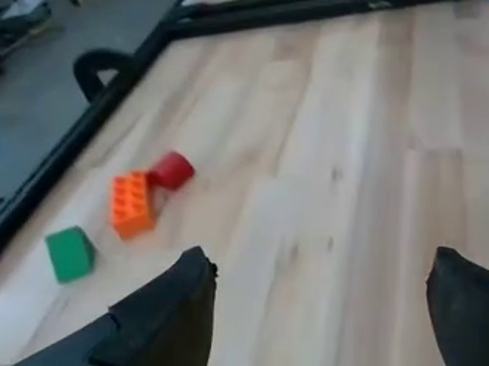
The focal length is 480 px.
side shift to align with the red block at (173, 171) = Left by 105 millimeters
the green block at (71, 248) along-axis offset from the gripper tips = 254 millimeters
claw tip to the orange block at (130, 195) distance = 339 millimeters
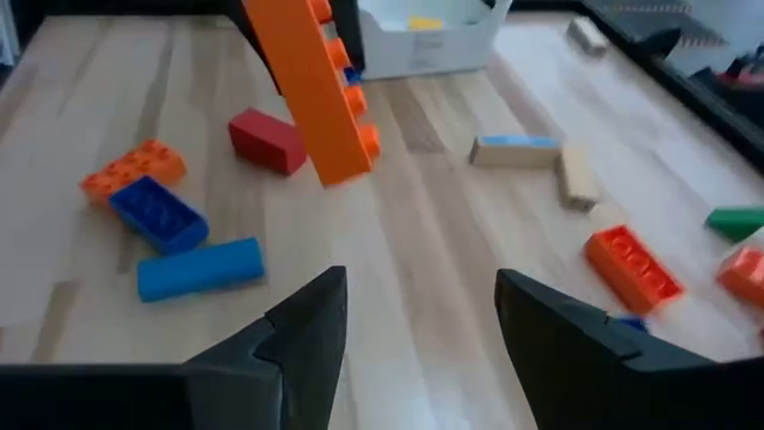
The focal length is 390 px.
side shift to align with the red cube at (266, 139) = Left by 110 millimeters
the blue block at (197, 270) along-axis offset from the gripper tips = 124 millimeters
